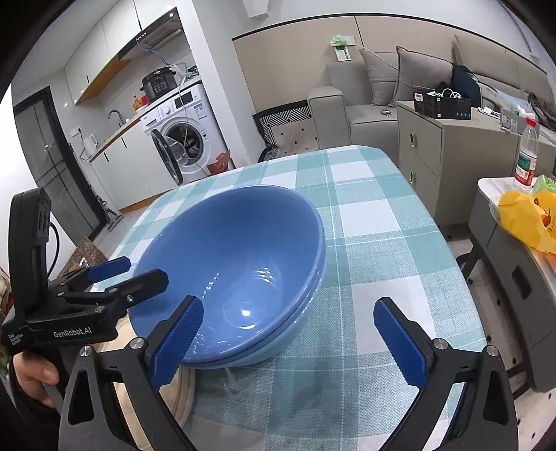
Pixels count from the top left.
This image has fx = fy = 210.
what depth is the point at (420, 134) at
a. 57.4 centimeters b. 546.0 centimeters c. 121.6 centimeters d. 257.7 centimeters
a.
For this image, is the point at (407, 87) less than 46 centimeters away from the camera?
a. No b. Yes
a.
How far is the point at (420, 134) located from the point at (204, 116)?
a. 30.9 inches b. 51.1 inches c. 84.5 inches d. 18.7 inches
b.
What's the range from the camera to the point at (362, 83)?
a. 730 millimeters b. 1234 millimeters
b.
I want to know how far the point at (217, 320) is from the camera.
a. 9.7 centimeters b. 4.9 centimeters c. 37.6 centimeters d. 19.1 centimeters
d.
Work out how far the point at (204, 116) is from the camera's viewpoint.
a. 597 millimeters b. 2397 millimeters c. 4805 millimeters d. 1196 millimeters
d.
